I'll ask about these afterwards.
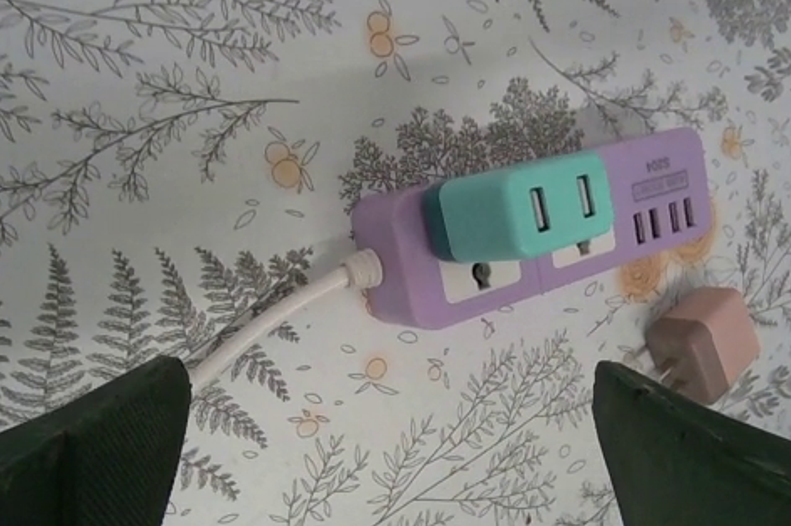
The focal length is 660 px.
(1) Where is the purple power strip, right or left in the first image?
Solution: right
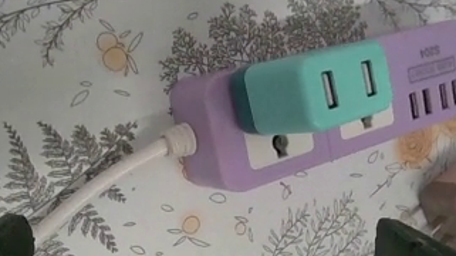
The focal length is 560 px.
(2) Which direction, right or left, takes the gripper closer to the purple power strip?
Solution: right
